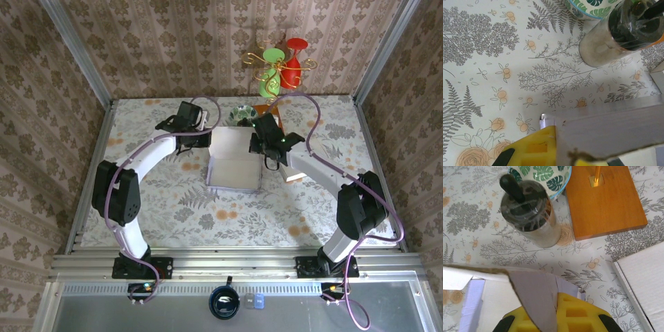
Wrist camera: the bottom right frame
Measured from the camera, is the flat white board at 647,280 farther than the leaf-patterned bowl at 546,174?
(A) No (B) Yes
-> (A)
Given point 588,229 and the dark jar at 527,211, return the one closer to the camera.
(A) the dark jar at 527,211 (B) point 588,229
-> (A)
How far is the flat white board at 647,280 from the leaf-patterned bowl at 546,174?
(A) 16.6 centimetres (B) 10.3 centimetres (C) 26.7 centimetres (D) 43.0 centimetres
-> (C)
How far back from the lens is point 640,271?
(A) 36.5 centimetres (B) 18.9 centimetres
-> (B)
How much depth separates point 546,229 from point 578,200?
(A) 6.1 centimetres (B) 3.2 centimetres
-> (A)
